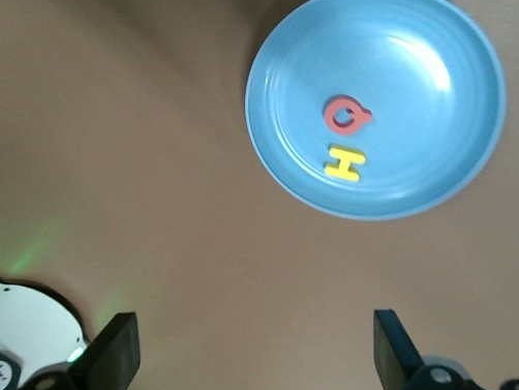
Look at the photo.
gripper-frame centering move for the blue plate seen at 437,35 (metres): right: 0.12 / up: 0.14
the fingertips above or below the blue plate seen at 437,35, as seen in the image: below
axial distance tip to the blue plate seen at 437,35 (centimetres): 14
